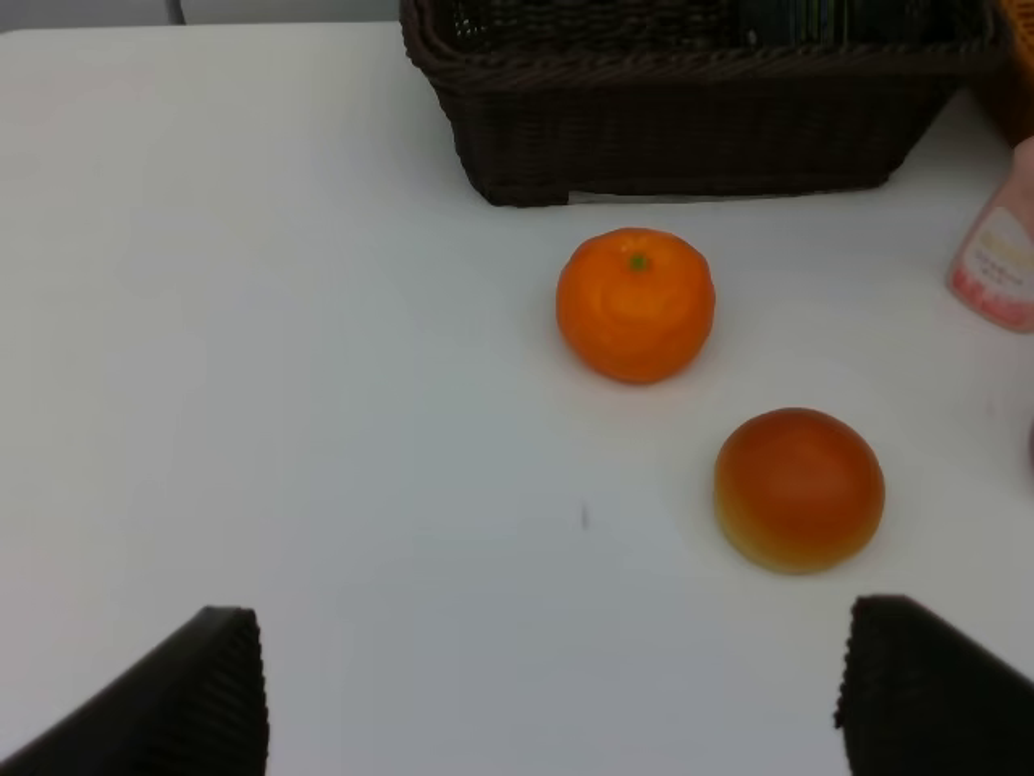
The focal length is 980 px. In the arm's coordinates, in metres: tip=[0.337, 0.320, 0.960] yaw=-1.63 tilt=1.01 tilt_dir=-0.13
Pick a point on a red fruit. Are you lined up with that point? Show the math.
Red fruit: at (798, 490)
Going straight down, the gripper lands: below the image
Offset right in the image ≈ 0.115 m
Offset up in the image ≈ 0.127 m
Image right, in the arm's axes = (cos(yaw), sin(yaw)) = (cos(-1.63), sin(-1.63)) = (-0.059, -0.998)
Image up, in the arm's axes = (-sin(yaw), cos(yaw)) = (0.998, -0.059)
Move = offset right * image right + offset up * image up = 0.115 * (-0.059, -0.998) + 0.127 * (0.998, -0.059) = (0.120, -0.122) m
Target = tip + move = (0.337, 0.320) + (0.120, -0.122) = (0.457, 0.198) m
Length of the move = sqrt(0.120^2 + (-0.122)^2) = 0.171 m
Lined up (within 0.02 m)? 0.171 >= 0.02, so no
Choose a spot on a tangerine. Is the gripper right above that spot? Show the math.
Tangerine: at (637, 303)
Going straight down, the gripper lands: below the image
Offset right in the image ≈ 0.065 m
Offset up in the image ≈ 0.220 m
Image right, in the arm's axes = (cos(yaw), sin(yaw)) = (cos(-1.63), sin(-1.63)) = (-0.059, -0.998)
Image up, in the arm's axes = (-sin(yaw), cos(yaw)) = (0.998, -0.059)
Move = offset right * image right + offset up * image up = 0.065 * (-0.059, -0.998) + 0.220 * (0.998, -0.059) = (0.216, -0.078) m
Target = tip + move = (0.337, 0.320) + (0.216, -0.078) = (0.553, 0.242) m
Length of the move = sqrt(0.216^2 + (-0.078)^2) = 0.230 m
Lined up (within 0.02 m)? 0.230 >= 0.02, so no
